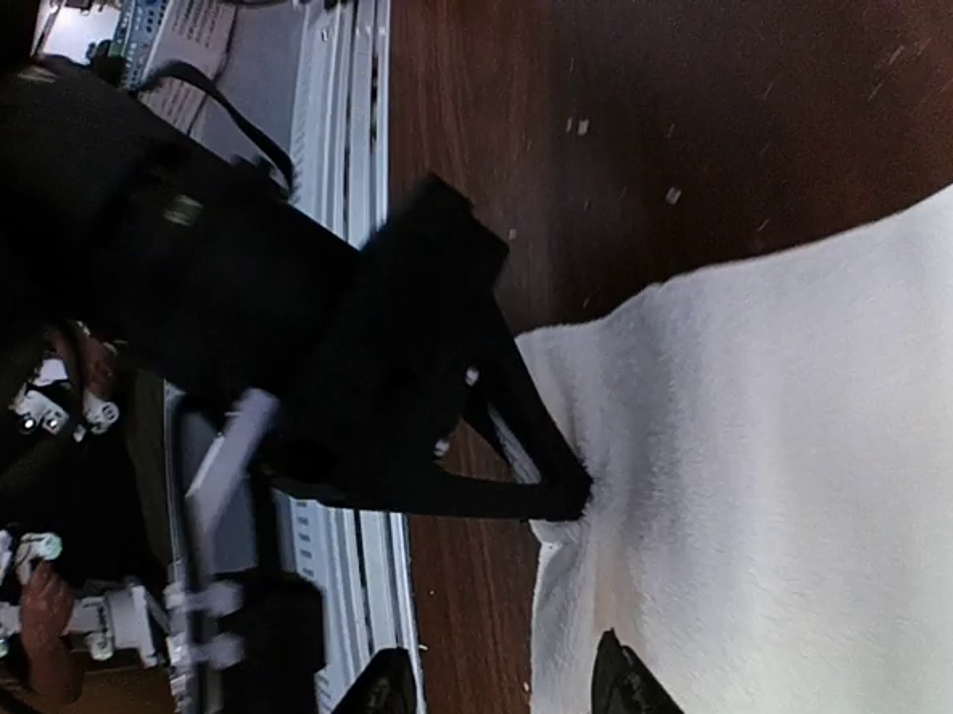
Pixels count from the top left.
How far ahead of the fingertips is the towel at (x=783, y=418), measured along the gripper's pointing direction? 0.067 m
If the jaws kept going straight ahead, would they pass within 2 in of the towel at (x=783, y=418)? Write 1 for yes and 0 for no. 0
